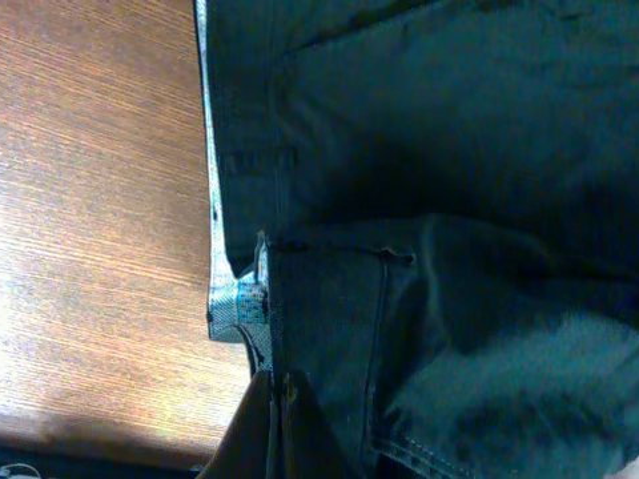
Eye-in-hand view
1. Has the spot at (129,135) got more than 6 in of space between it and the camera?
Yes.
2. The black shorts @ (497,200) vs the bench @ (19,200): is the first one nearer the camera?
No.
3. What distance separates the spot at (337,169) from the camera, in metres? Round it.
0.29 m.
